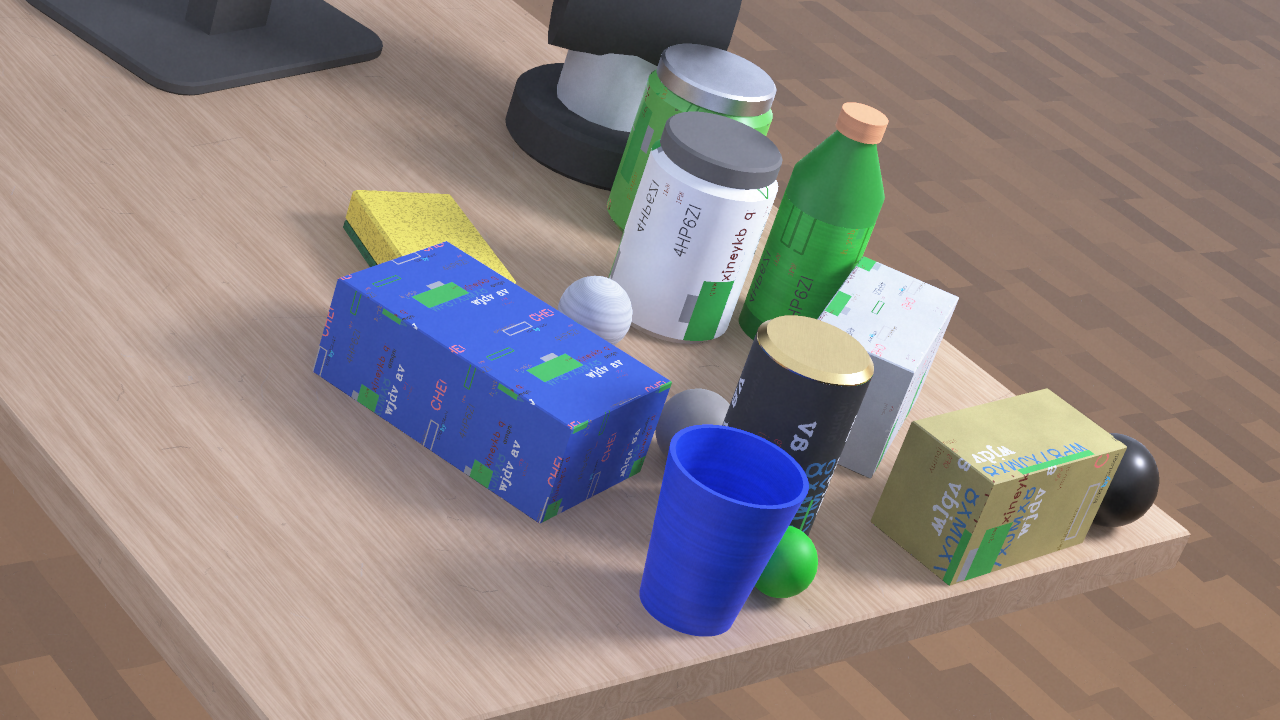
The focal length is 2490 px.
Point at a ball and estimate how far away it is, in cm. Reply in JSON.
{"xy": [598, 307], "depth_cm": 147.9}
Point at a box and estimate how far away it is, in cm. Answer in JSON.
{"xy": [997, 484], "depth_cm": 136.6}
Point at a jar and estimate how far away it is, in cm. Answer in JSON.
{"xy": [696, 226], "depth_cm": 150.4}
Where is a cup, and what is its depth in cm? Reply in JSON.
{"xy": [715, 529], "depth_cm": 123.7}
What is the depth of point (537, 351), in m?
1.355
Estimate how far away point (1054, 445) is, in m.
1.424
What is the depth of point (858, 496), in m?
1.453
